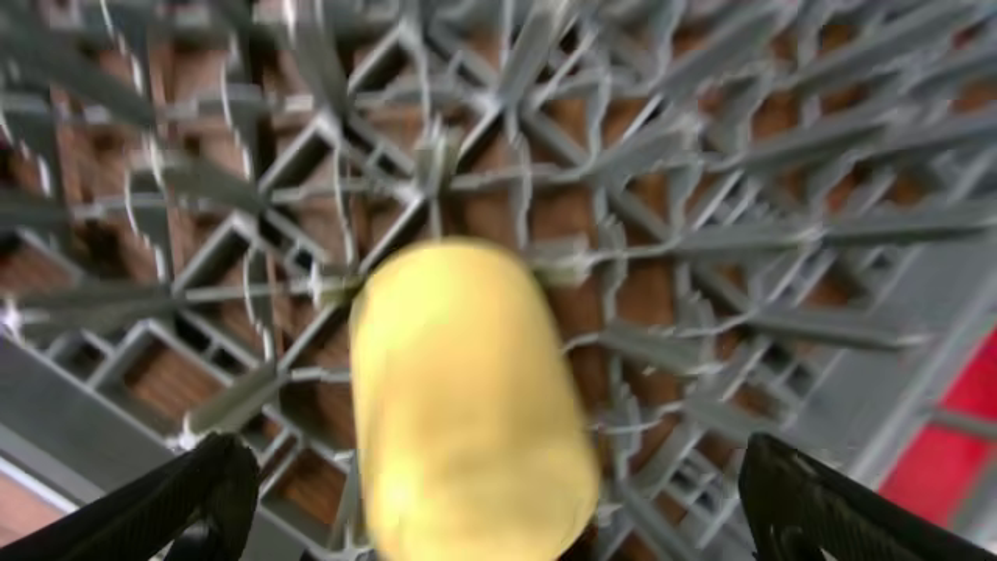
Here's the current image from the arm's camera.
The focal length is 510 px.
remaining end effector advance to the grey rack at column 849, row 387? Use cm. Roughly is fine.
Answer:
12
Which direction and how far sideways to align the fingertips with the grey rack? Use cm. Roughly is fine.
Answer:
right by 16
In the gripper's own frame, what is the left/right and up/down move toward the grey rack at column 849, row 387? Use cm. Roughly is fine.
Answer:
right by 16, down by 7
